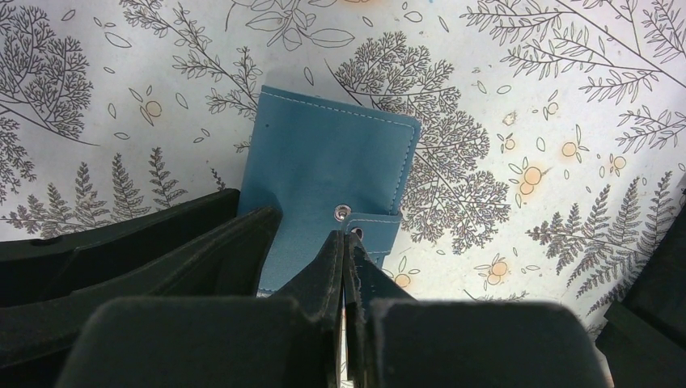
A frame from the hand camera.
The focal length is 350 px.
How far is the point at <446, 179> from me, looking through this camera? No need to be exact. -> 19 cm
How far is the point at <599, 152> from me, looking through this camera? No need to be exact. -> 20 cm
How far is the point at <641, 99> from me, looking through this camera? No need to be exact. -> 19 cm
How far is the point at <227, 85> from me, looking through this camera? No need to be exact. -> 17 cm
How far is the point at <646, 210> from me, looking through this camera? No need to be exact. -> 21 cm
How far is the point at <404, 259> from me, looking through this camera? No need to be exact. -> 21 cm
